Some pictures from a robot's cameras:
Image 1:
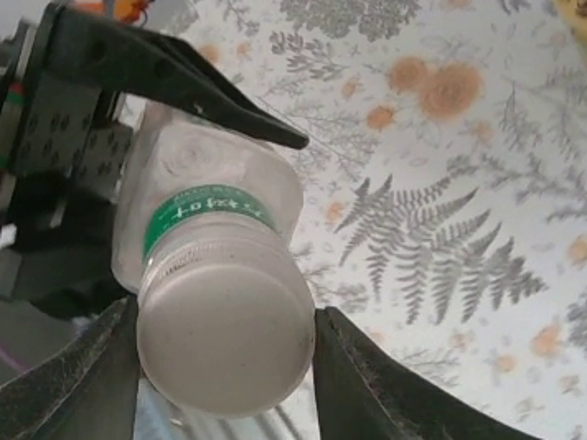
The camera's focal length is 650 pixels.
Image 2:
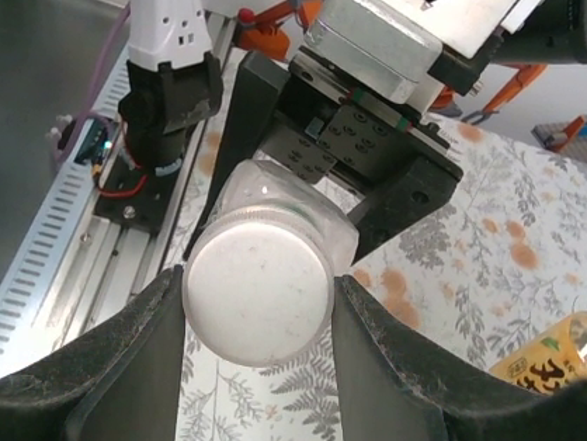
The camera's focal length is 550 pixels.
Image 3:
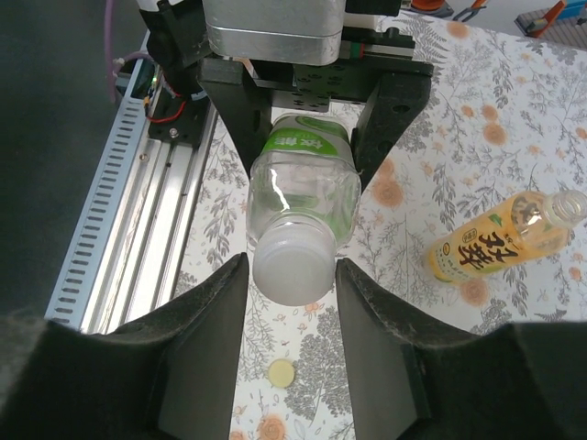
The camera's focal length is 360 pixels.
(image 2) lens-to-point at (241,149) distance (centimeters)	26
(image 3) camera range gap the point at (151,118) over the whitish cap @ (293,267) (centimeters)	34
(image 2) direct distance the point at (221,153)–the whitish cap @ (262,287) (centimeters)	14
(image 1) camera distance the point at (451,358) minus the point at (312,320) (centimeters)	28
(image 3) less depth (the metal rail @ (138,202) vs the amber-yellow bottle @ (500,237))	amber-yellow bottle
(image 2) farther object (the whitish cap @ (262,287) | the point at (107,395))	whitish cap @ (262,287)
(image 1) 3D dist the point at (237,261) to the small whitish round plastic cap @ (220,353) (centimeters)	2
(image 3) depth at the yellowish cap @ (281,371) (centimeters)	41
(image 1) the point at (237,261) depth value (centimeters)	14
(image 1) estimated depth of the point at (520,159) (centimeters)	44
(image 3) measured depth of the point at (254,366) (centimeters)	41
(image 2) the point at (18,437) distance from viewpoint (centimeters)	5
